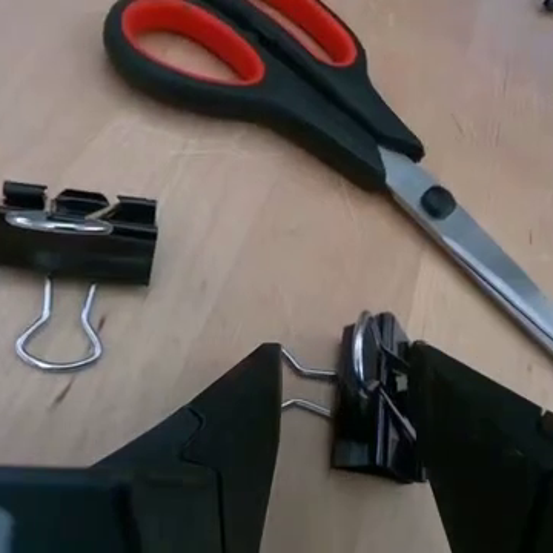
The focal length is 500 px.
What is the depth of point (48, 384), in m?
0.097
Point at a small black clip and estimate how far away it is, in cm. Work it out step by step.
Location: (374, 403)
Edge pixels: (377, 314), (377, 475)
Size in pixels = 475 - 314 = 161 px
Physical size: about 3.7 cm
Depth = focal length * physical size / size in pixels = 500 * 3.7 / 161 = 11.5 cm
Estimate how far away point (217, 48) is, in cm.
15.0
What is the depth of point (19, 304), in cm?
10.3
